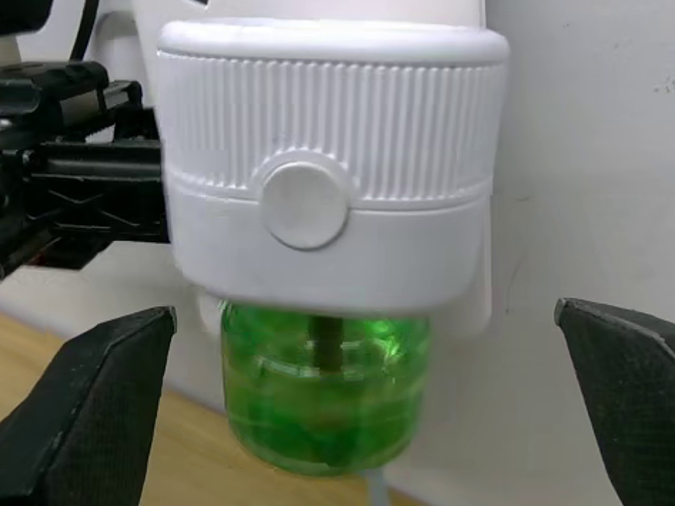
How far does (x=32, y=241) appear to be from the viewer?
149 mm

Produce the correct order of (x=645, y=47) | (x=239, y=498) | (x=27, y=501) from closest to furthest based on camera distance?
(x=27, y=501) → (x=645, y=47) → (x=239, y=498)

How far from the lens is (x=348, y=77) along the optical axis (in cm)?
8.0

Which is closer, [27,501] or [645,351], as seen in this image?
[27,501]

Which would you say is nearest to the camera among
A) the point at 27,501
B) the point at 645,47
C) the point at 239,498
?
the point at 27,501

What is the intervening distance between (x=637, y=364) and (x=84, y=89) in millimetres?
166

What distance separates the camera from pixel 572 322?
0.325ft

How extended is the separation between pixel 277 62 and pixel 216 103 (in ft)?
0.040

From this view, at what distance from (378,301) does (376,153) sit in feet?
0.082

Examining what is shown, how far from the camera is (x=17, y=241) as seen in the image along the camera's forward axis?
0.145 meters

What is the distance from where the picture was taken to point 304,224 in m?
0.087

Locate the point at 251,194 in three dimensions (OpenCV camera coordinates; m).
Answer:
(-0.014, -0.009, 0.089)

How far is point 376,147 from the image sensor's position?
0.271ft

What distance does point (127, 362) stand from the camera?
80 mm

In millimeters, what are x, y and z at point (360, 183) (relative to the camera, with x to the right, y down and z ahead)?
(3, -10, 84)

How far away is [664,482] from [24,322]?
0.464 metres

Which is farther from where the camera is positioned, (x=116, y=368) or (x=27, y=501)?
(x=116, y=368)

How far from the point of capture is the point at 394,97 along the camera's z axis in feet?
0.265

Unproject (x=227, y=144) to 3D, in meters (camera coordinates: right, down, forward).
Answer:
(-0.017, -0.017, 0.087)

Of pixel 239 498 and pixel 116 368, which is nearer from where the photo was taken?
pixel 116 368

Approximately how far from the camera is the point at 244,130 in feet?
0.279

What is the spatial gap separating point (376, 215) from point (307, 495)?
0.897 ft
